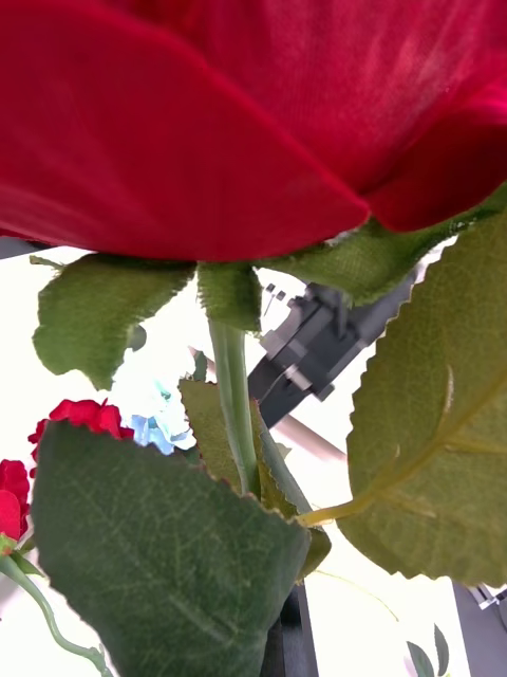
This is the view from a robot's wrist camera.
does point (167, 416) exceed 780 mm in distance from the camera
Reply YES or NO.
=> NO
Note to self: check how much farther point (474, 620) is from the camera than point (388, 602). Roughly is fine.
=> 1189 mm
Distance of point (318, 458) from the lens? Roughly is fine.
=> 584 mm
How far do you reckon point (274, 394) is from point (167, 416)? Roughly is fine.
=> 180 mm
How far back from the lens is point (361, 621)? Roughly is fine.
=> 413 mm
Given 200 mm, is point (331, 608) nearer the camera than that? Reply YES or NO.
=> NO
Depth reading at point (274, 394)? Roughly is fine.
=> 355 mm
